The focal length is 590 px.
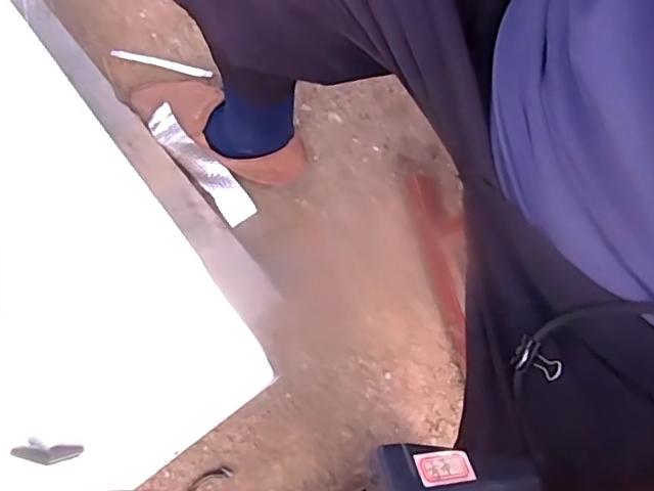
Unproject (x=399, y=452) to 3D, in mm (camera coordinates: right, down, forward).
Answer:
(30, 87, 250)

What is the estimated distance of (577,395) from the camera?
31.3 cm

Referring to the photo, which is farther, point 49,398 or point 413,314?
point 413,314

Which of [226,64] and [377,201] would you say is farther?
[377,201]

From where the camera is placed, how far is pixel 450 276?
2.451 ft

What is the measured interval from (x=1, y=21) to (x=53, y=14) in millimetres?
445

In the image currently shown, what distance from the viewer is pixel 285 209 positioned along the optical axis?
2.521 feet

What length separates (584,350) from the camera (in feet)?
1.046

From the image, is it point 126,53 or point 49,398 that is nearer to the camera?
point 49,398

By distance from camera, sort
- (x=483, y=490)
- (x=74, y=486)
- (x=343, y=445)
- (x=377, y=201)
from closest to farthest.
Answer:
(x=483, y=490)
(x=74, y=486)
(x=343, y=445)
(x=377, y=201)

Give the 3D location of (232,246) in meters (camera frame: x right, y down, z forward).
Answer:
(-0.116, 0.001, 0.723)

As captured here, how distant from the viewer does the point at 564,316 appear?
0.318m

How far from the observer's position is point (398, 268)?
768 mm

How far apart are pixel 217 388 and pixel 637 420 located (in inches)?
9.30

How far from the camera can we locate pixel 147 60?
84.1 cm

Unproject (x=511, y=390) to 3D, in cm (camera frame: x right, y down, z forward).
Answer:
(10.2, 8.0, 32.6)

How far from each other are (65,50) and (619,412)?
2.517 ft

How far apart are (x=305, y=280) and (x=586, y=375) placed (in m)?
0.466

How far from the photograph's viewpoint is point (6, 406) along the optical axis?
35.6 cm

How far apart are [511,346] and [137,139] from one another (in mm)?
572

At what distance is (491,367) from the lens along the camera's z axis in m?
0.339

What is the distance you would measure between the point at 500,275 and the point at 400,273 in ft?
1.343

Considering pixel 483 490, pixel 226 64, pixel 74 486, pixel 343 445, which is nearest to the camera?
pixel 483 490
